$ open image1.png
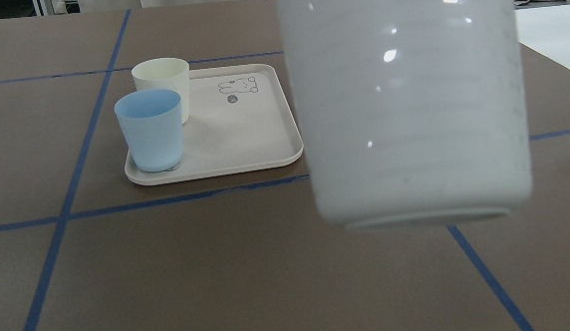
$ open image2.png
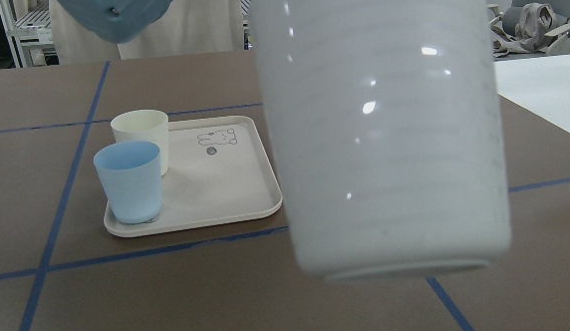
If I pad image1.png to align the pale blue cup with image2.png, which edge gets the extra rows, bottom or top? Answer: top
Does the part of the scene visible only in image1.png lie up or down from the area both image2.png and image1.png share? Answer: down
